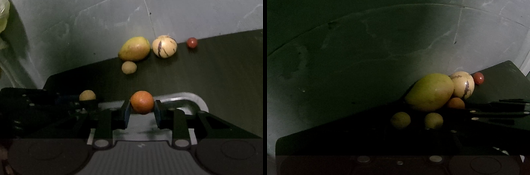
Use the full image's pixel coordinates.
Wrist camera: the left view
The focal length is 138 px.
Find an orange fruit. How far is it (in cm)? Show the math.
Position in the image: (141, 104)
Opposite edges: (141, 90), (141, 114)
Span in the image = 114 - 90 = 24 px
Actual span ≈ 2.4 cm
Distance from the camera = focal length · actual span / span in the image = 138 · 2.4 / 24 = 13.8 cm
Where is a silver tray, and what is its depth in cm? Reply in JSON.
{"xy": [193, 97], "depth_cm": 17.9}
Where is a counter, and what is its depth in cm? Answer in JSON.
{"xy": [223, 75], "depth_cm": 20.5}
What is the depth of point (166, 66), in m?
0.26
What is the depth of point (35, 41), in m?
0.28
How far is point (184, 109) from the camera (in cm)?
18.6
